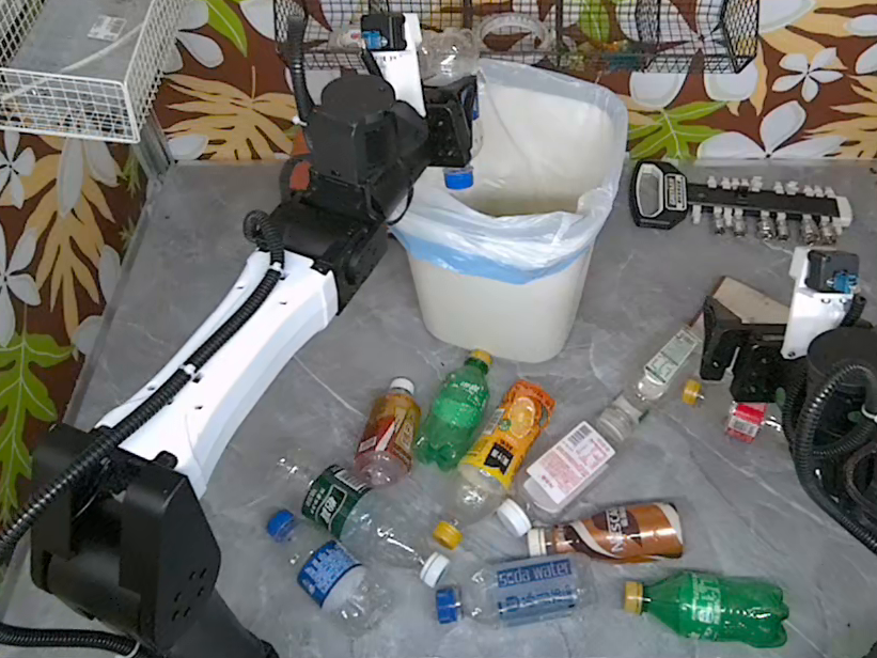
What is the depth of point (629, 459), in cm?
92.6
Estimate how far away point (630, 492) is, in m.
0.908
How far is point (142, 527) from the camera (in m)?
0.428
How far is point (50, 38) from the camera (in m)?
0.860
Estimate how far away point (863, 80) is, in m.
1.138
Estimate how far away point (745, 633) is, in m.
0.769
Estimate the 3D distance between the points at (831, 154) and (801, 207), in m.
0.155
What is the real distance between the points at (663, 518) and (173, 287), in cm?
71.7
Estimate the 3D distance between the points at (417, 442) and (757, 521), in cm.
39.4
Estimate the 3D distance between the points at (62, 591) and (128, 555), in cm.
6.7
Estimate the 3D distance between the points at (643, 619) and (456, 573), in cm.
20.1
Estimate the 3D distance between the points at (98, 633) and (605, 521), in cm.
50.1
